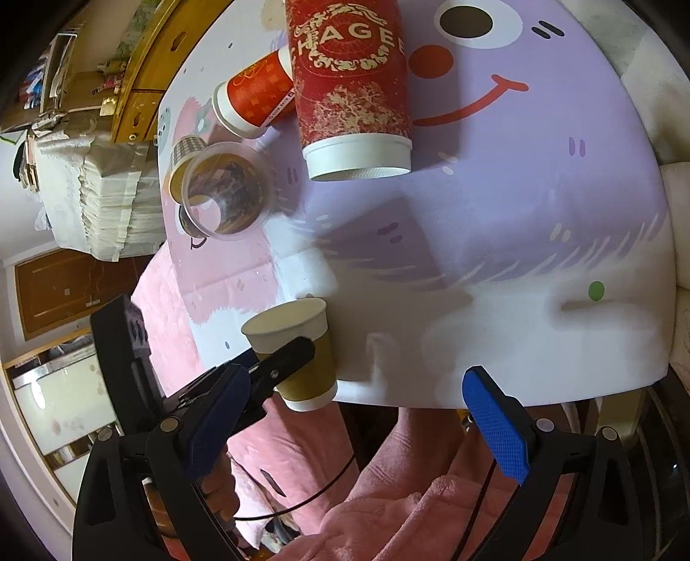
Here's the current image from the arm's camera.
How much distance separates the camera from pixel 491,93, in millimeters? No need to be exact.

120

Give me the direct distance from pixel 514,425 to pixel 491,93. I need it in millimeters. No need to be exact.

188

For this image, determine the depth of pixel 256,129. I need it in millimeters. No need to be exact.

190

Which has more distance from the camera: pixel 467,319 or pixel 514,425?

pixel 467,319

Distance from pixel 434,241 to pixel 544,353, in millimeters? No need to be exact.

113

